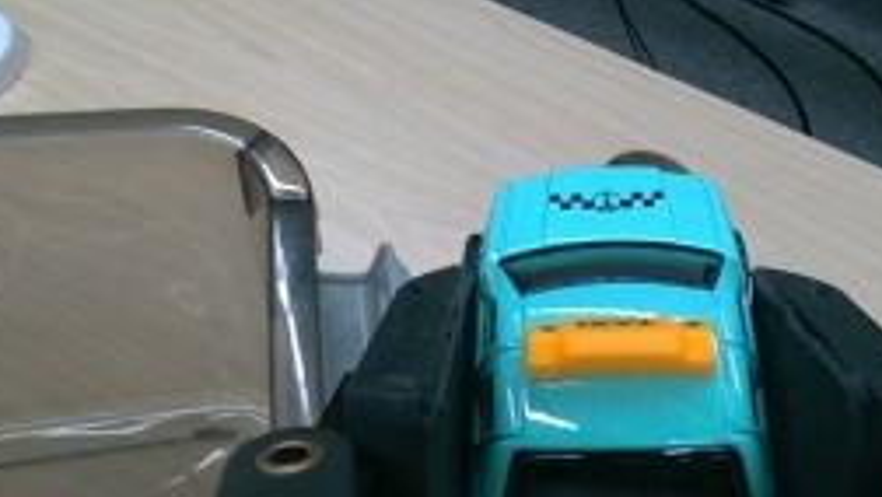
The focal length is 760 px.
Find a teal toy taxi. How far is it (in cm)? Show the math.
Location: (614, 397)
Opposite edges: (474, 406), (764, 406)
Size in the image = 764 - 474 = 290 px
Real size: about 3.0 cm
Distance = focal length * real size / size in the image = 760 * 3.0 / 290 = 7.9 cm
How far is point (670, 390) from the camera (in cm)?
7.7
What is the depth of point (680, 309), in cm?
8.3
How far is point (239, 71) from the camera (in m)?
0.392
